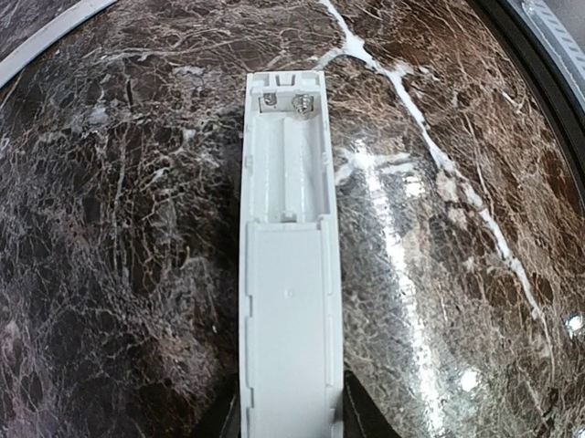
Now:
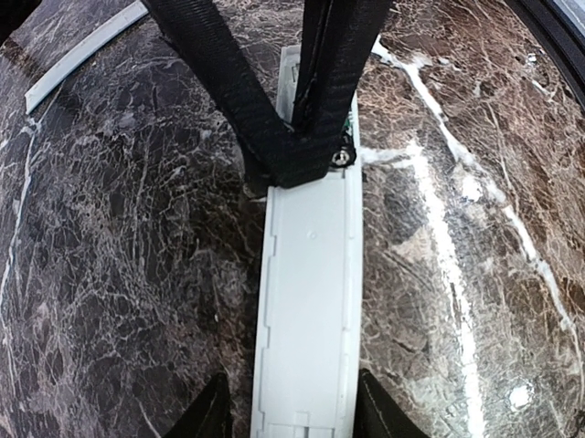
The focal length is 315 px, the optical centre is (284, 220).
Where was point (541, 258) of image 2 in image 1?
[514, 256]
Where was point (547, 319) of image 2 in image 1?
[521, 310]
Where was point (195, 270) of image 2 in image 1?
[187, 280]
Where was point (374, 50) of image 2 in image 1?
[358, 56]
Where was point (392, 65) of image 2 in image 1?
[376, 71]
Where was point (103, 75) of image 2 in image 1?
[68, 65]
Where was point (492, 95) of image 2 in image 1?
[468, 105]
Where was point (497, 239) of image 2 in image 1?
[476, 240]
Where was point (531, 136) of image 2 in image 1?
[502, 145]
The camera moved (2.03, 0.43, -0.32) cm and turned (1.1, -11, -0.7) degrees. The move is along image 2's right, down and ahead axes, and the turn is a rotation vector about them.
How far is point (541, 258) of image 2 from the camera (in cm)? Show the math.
Same point in image 1: (514, 256)
Lens distortion: too large to triangulate
Depth ≈ 9.5 cm
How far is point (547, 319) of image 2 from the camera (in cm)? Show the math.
Same point in image 1: (521, 310)
Lens distortion: too large to triangulate
Depth ≈ 8.8 cm
